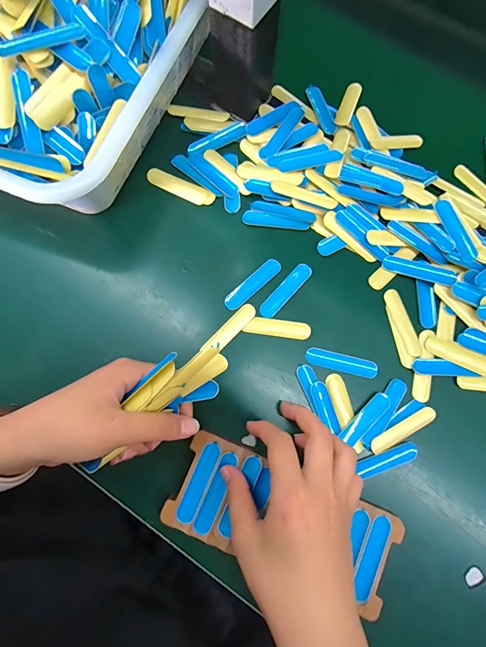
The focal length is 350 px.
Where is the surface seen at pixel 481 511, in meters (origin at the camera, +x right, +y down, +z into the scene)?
(0.197, 0.155, 0.285)

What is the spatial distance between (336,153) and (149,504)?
35.7cm

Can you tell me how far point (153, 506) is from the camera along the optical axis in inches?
11.02

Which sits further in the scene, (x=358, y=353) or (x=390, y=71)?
(x=390, y=71)

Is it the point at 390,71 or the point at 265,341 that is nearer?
the point at 265,341

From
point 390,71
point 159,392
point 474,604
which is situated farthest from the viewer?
point 390,71

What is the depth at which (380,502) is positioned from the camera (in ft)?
0.923

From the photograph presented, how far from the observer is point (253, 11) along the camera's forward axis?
0.248 metres

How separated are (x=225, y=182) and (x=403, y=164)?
170 mm

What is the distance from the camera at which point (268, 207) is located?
33.2cm

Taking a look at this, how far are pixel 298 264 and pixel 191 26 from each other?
212mm

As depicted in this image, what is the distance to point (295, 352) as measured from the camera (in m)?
0.307

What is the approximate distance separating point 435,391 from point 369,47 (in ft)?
2.559

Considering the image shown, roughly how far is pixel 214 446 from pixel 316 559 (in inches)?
4.26

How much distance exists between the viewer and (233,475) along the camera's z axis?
0.866 ft

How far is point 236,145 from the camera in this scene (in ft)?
1.133

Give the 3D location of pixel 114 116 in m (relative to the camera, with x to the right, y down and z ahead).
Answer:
(-0.097, -0.156, 0.261)

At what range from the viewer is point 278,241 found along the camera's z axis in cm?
32.8

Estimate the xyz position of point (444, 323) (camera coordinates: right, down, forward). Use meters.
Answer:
(0.181, 0.000, 0.312)

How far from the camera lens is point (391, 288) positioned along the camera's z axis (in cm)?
31.7

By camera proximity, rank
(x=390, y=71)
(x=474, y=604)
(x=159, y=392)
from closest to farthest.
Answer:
(x=159, y=392) → (x=474, y=604) → (x=390, y=71)

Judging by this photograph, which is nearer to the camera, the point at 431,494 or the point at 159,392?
the point at 159,392

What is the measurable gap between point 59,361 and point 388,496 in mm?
305
